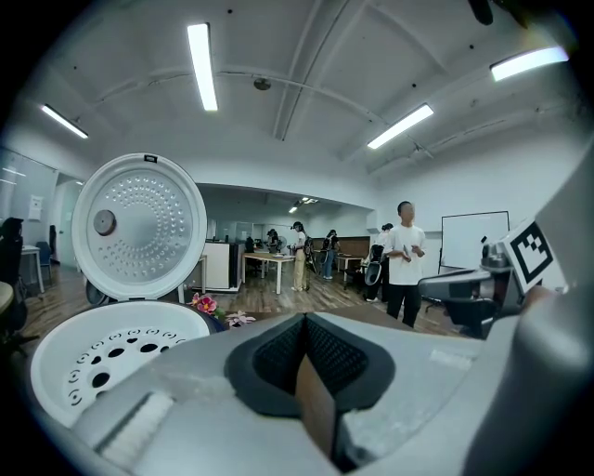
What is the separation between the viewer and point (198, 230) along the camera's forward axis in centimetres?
23.7

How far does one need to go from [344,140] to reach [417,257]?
2824 millimetres

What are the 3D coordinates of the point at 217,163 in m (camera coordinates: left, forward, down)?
(1.698, 2.343, -1.593)

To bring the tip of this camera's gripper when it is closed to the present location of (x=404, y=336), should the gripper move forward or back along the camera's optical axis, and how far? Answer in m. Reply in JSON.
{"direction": "back", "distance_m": 0.050}

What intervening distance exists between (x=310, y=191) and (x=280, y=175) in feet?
2.357

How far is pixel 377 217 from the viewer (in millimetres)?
3464

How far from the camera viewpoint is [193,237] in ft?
0.762

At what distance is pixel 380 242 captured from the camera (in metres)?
2.801

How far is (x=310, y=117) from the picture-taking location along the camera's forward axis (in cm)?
211.4

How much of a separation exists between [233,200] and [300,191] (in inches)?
120.09

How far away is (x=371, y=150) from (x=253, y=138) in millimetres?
2646

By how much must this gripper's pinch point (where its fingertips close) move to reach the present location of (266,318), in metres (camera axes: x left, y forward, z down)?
(0.157, 0.429, 0.266)

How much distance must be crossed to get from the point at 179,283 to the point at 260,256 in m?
3.062

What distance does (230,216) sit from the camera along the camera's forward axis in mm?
4682

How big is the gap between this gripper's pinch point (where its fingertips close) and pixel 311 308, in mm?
2332

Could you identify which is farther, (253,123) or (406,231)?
(253,123)

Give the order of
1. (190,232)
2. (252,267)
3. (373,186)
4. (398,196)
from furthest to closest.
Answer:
(252,267), (373,186), (398,196), (190,232)

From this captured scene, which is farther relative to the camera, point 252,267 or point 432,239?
point 252,267

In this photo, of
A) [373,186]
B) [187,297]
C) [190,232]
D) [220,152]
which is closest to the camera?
[190,232]

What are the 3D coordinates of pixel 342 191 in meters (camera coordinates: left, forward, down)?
(-0.953, 3.184, -1.235)

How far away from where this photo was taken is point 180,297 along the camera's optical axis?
140.1 cm

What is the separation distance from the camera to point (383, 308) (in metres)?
2.194

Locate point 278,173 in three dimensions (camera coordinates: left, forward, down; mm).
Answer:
(489, 2734, -1446)

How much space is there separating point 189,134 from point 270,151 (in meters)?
1.842

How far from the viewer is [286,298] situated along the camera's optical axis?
8.168 feet

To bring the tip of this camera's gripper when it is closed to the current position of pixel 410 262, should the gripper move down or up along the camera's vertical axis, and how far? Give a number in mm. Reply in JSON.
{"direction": "down", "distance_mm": 148}

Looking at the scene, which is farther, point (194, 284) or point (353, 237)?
point (353, 237)
